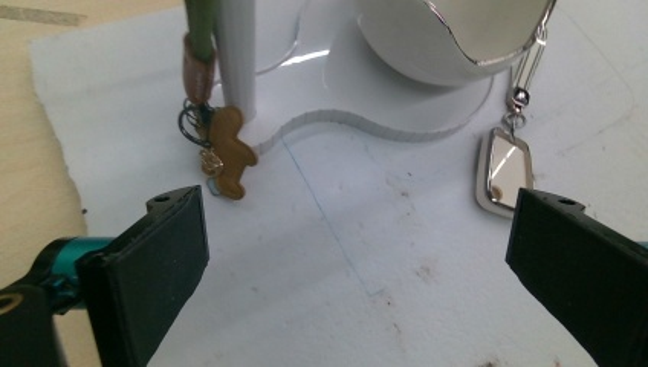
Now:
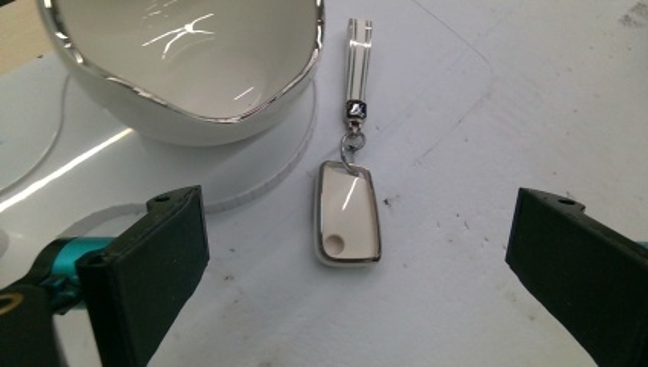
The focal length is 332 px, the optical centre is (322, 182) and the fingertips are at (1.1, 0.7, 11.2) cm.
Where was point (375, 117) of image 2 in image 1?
[531, 107]
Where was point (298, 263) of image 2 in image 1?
[459, 201]
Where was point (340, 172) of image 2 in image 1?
[504, 140]
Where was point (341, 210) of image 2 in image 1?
[504, 168]
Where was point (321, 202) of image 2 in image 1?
[490, 158]
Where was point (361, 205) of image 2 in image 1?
[519, 170]
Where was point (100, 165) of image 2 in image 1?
[328, 66]
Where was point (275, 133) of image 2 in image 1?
[460, 93]
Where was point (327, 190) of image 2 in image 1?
[494, 151]
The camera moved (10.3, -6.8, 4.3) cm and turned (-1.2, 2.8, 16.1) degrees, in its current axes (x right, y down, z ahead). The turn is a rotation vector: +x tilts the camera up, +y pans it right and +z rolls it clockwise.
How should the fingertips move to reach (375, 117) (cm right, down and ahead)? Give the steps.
Same point in image 1: (531, 107)
Lens distortion: small
Corrected for the turn = (531, 107) rotated by (1.2, -2.8, -16.1) degrees = (481, 50)
Disparity in x = 481 - 375 = 106 px
Pixels from centre = 481 - 322 = 159 px
Depth = (focal length · move right - pixels from centre · move ahead) / disparity = (332 · 10.3 - 159 · 4.3) / 106 = (3419.6 - 683.7) / 106 = 2735.9 / 106 = 25.8 cm
Right of the camera = (x - centre x) · depth / focal length = (375 - 322) · 25.8 / 332 = 4.1 cm
Down from the camera = (y - centre y) · depth / focal length = (117 - 182) · 25.8 / 332 = -5.1 cm
From the fingertips = (right, down, depth) - fingertips = (4.1, -5.1, 25.8) - (1.1, 0.7, 11.2) = (3.0, -5.8, 14.6) cm
Would the fingertips close on that exact spot? no
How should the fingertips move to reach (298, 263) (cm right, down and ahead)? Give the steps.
Same point in image 1: (459, 201)
Lens distortion: small
Corrected for the turn = (459, 201) rotated by (1.2, -2.8, -16.1) degrees = (440, 158)
Disparity in x = 440 - 298 = 142 px
Pixels from centre = 440 - 322 = 118 px
Depth = (focal length · move right - pixels from centre · move ahead) / disparity = (332 · 10.3 - 118 · 4.3) / 142 = (3419.6 - 507.4) / 142 = 2912.2 / 142 = 20.5 cm
Right of the camera = (x - centre x) · depth / focal length = (298 - 322) · 20.5 / 332 = -1.5 cm
Down from the camera = (y - centre y) · depth / focal length = (263 - 182) · 20.5 / 332 = 5.0 cm
From the fingertips = (right, down, depth) - fingertips = (-1.5, 5.0, 20.5) - (1.1, 0.7, 11.2) = (-2.6, 4.3, 9.3) cm
Would the fingertips close on that exact spot? no
